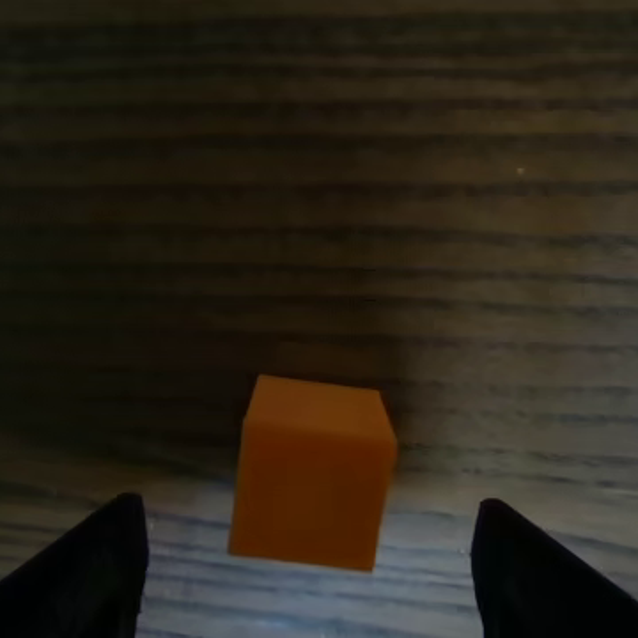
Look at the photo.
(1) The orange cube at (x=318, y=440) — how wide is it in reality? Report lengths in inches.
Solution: 1.0 inches
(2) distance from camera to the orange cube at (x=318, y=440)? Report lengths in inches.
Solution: 3.7 inches
